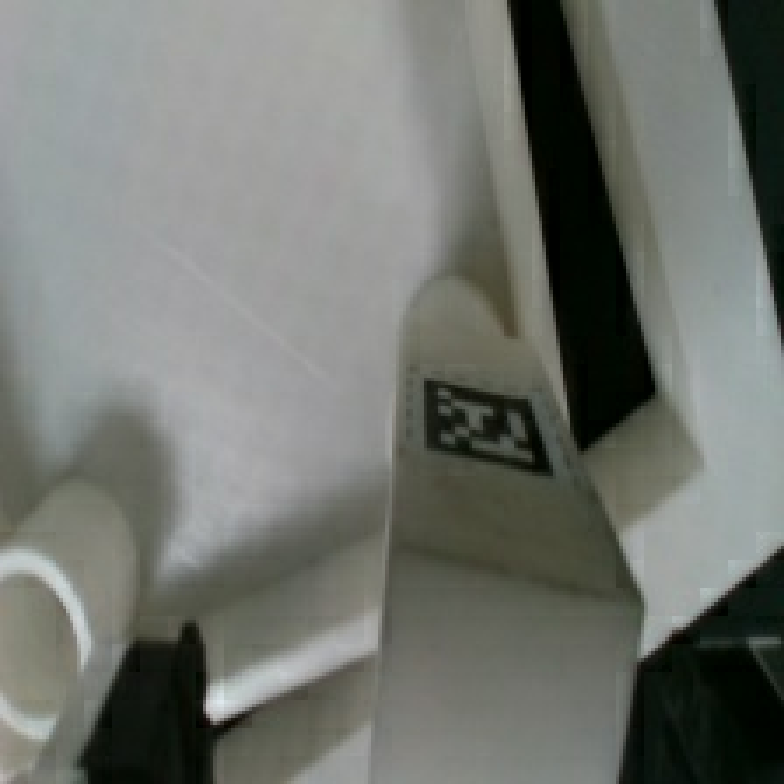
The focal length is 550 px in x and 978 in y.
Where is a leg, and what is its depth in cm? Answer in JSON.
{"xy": [498, 526], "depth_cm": 7.5}
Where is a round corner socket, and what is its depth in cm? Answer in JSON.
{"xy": [43, 603], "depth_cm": 15.9}
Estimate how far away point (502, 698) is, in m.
0.07
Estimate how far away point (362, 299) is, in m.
0.15
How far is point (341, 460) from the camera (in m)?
0.16
